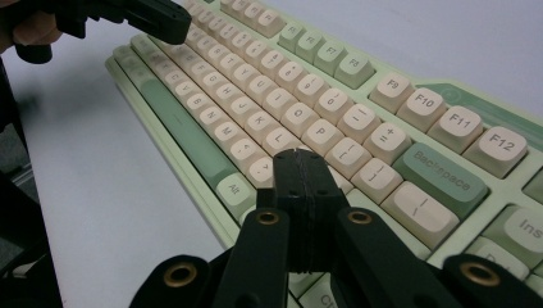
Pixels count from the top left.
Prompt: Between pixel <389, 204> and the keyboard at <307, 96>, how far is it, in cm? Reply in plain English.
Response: The segment joining the keyboard at <307, 96> and pixel <389, 204> has a length of 7.7 centimeters.

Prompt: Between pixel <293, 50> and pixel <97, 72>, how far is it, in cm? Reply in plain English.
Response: The segment joining pixel <97, 72> and pixel <293, 50> has a length of 22.0 centimeters.

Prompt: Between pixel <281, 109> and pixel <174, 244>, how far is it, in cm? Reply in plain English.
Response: The segment joining pixel <174, 244> and pixel <281, 109> has a length of 10.4 centimeters.

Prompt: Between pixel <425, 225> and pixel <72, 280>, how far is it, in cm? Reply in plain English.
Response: The segment joining pixel <72, 280> and pixel <425, 225> has a length of 19.8 centimeters.

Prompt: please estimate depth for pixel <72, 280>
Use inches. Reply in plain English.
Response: Pixel <72, 280> sits 6.6 inches from the camera.

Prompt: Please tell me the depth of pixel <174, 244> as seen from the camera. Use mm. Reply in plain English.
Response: In this image, the depth of pixel <174, 244> is roughly 167 millimeters.

